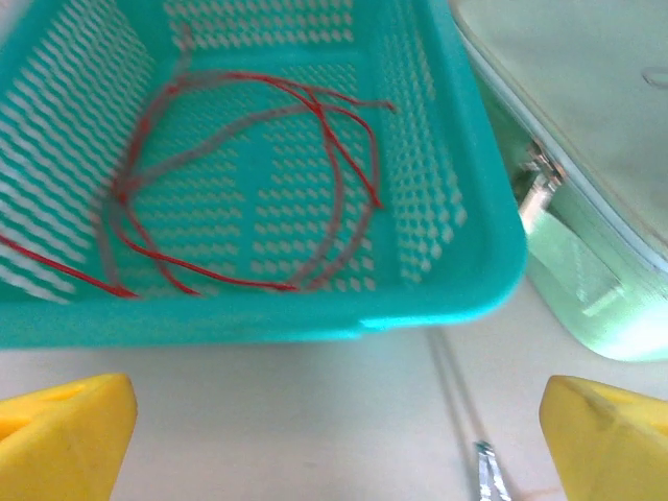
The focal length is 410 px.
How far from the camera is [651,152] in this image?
196 mm

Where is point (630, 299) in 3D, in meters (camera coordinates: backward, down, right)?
(-0.186, 0.022, 0.137)

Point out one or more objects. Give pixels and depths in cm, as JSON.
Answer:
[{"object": "pale green lidded box", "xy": [585, 157], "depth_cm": 19.4}]

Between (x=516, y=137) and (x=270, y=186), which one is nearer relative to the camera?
(x=516, y=137)

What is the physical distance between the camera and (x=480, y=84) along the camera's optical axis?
239mm

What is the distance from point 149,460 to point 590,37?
34.9 centimetres

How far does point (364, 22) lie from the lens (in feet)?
1.201

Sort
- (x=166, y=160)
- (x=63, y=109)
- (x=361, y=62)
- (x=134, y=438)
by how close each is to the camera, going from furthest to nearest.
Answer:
1. (x=361, y=62)
2. (x=166, y=160)
3. (x=63, y=109)
4. (x=134, y=438)

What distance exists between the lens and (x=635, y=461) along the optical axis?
0.067m

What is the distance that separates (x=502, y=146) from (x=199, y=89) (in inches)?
10.58

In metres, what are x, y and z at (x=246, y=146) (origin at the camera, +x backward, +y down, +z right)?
(-0.325, -0.082, -0.067)

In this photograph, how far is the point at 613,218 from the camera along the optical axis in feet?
0.574

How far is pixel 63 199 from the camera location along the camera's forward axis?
0.827 feet

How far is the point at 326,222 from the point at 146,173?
0.483 ft

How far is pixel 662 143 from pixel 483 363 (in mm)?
143

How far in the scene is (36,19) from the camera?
0.253 m

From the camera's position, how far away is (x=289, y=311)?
0.135 metres

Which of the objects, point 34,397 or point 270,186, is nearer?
point 34,397
